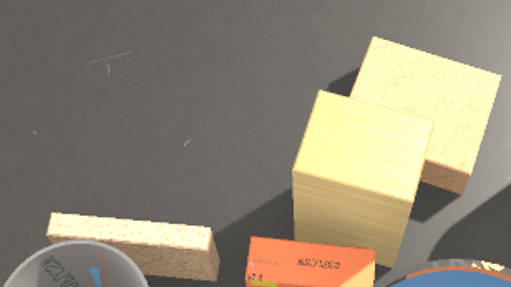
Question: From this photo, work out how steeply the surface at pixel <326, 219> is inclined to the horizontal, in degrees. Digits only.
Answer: 90

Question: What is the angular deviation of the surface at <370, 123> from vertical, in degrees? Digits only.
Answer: 90

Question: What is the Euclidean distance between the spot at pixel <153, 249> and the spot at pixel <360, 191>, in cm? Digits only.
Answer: 9.7

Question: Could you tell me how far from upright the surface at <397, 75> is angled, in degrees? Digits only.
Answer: 90

